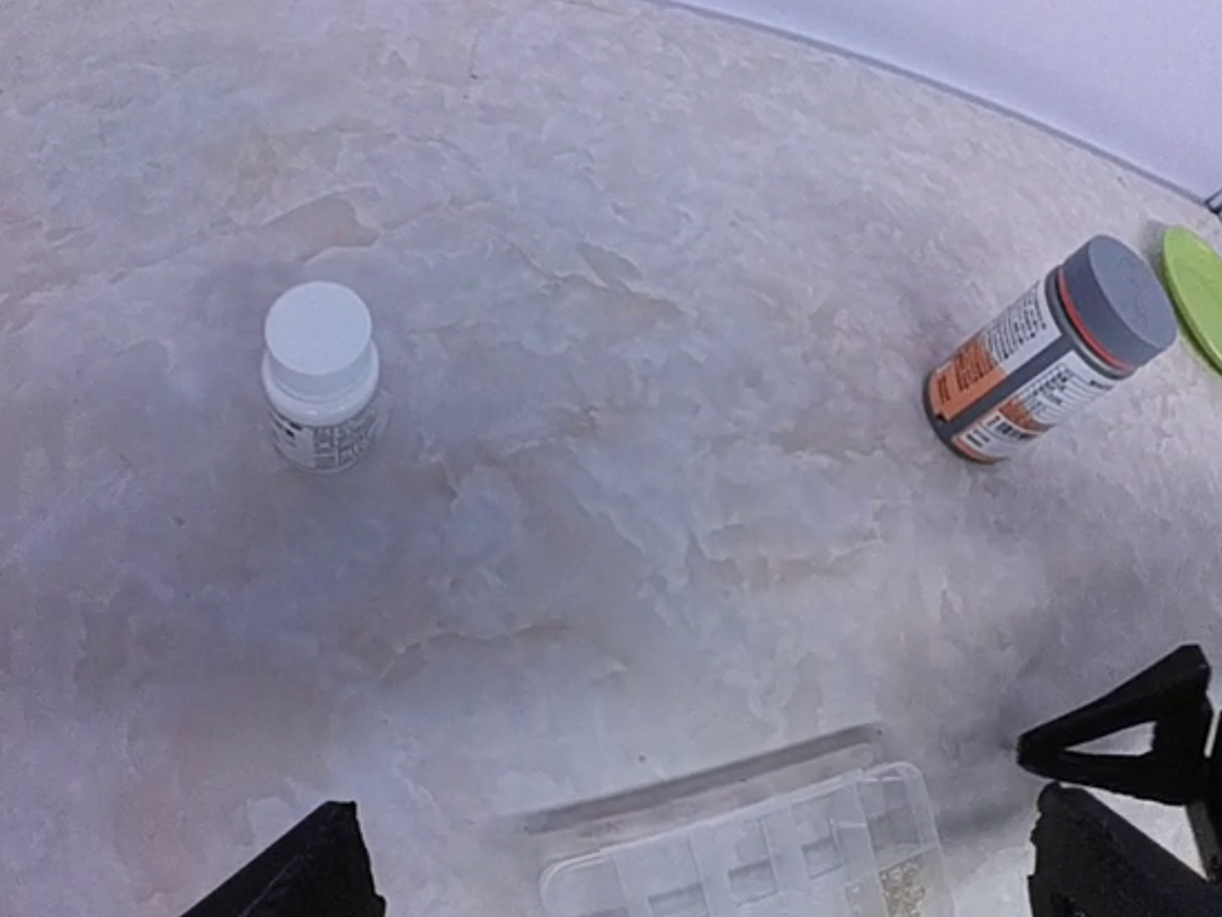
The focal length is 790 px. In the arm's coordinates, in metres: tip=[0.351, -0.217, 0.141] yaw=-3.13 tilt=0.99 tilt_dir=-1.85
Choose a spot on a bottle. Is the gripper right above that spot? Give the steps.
Bottle: at (321, 352)
Spot straight below the gripper: (511, 834)
Error right in the picture ≈ -0.068 m
Error up in the picture ≈ 0.110 m
Picture right, in the arm's axes = (cos(yaw), sin(yaw)) = (cos(-3.13), sin(-3.13)) = (-1.000, -0.012)
Picture up, in the arm's axes = (-sin(yaw), cos(yaw)) = (0.012, -1.000)
Move = error right × picture right + error up × picture up = -0.068 × (-1.000, -0.012) + 0.110 × (0.012, -1.000) = (0.069, -0.109) m
New position = tip + move = (0.351, -0.217) + (0.069, -0.109) = (0.420, -0.326) m
Distance to move = √(0.069² + (-0.109)²) = 0.129 m
Lined up (within 0.02 m)? 0.129 ≥ 0.02, so no
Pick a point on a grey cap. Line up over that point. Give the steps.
Grey cap: at (1118, 297)
Spot straight below the gripper: (511, 834)
Error right in the picture ≈ 0.179 m
Error up in the picture ≈ 0.168 m
Picture right, in the arm's axes = (cos(yaw), sin(yaw)) = (cos(-3.13), sin(-3.13)) = (-1.000, -0.012)
Picture up, in the arm's axes = (-sin(yaw), cos(yaw)) = (0.012, -1.000)
Move = error right × picture right + error up × picture up = 0.179 × (-1.000, -0.012) + 0.168 × (0.012, -1.000) = (-0.177, -0.170) m
New position = tip + move = (0.351, -0.217) + (-0.177, -0.170) = (0.174, -0.387) m
Distance to move = √((-0.177)² + (-0.170)²) = 0.245 m
Lined up before the move (within 0.02 m)? 0.245 ≥ 0.02, so no
